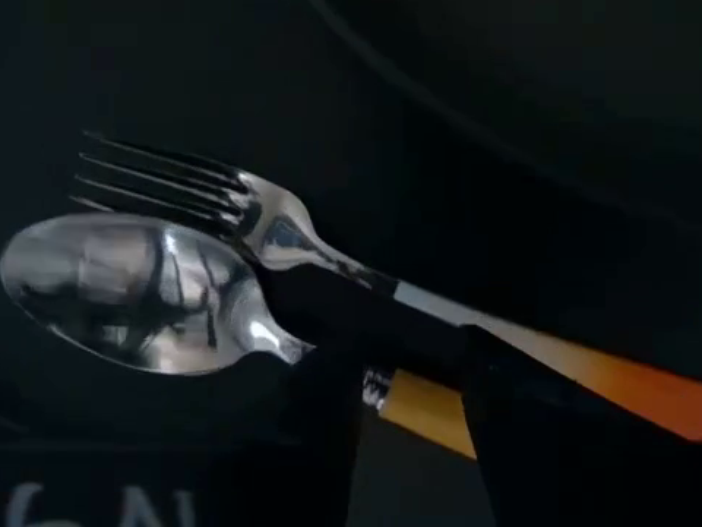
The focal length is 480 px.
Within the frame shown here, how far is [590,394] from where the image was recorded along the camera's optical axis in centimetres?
7.0

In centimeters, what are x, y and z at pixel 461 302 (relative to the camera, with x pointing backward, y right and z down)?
(-12.1, 2.8, 1.0)

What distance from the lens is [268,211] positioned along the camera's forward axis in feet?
0.406

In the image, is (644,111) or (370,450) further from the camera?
(370,450)

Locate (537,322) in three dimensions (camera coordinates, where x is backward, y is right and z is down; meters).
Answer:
(-0.118, 0.047, 0.015)

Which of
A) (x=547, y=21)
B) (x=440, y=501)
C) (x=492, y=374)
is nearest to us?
(x=492, y=374)

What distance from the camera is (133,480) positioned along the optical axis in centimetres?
3.4

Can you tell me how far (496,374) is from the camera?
0.266ft

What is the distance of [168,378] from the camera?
0.471ft

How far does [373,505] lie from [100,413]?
0.090 meters

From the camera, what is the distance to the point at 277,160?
0.403ft

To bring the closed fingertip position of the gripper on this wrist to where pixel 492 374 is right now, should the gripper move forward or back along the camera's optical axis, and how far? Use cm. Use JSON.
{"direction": "back", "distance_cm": 2.5}

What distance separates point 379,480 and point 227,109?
0.112m

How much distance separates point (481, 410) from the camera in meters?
0.089

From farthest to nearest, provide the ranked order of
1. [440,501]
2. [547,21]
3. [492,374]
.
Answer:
[440,501] → [547,21] → [492,374]

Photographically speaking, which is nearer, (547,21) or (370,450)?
(547,21)

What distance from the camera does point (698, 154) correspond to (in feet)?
0.336

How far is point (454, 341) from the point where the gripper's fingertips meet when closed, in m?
0.019

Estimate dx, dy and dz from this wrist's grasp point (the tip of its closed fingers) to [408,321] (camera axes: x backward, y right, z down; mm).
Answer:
(-16, 0, -5)

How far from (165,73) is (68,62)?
0.028 metres

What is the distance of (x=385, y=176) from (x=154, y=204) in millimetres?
63

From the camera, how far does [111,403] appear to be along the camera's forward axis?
0.149 metres

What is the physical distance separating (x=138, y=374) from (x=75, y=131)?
2.82 inches

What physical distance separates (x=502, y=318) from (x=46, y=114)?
5.30 inches

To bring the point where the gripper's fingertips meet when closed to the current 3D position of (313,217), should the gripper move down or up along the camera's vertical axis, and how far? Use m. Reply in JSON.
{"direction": "up", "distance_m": 0.032}

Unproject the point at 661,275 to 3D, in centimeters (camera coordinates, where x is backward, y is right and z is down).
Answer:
(-10.9, 7.5, 0.3)

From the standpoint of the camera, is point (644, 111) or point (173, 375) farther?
point (173, 375)
